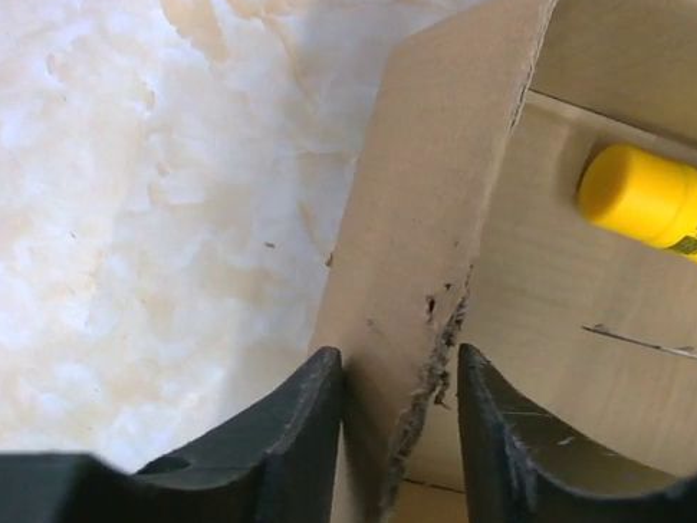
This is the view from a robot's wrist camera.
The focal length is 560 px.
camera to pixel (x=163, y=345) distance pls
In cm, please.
Somewhere near 21.4 centimeters.
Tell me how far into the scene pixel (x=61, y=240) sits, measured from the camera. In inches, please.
Somewhere near 8.1 inches.
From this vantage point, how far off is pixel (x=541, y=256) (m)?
That's 0.209 meters.
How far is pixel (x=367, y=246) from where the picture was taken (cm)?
Looks like 16.3 centimeters.
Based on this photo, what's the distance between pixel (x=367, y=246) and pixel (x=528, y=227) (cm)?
The distance is about 7.6 centimeters.
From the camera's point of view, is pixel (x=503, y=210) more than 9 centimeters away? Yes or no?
Yes
